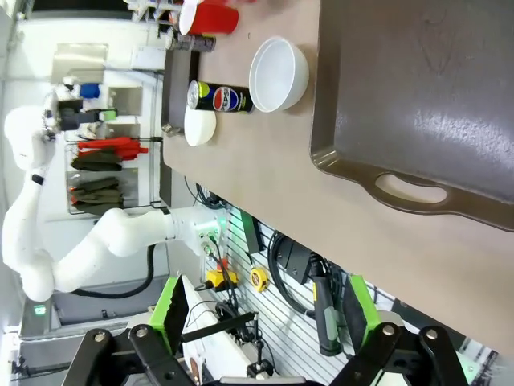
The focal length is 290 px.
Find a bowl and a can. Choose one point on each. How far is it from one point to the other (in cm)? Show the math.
Bowl: at (279, 71), depth ≈ 44.3 cm
Can: at (211, 96), depth ≈ 47.2 cm
Offset across the image ≈ 11.8 cm
Depth offset = 47.2 - 44.3 = 2.9 cm
Distance = √(offset across the image² + depth offset²) = √(11.8² + 2.9²) = 12.2 cm
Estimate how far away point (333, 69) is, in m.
0.345
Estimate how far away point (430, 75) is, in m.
0.241
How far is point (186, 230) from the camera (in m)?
0.964
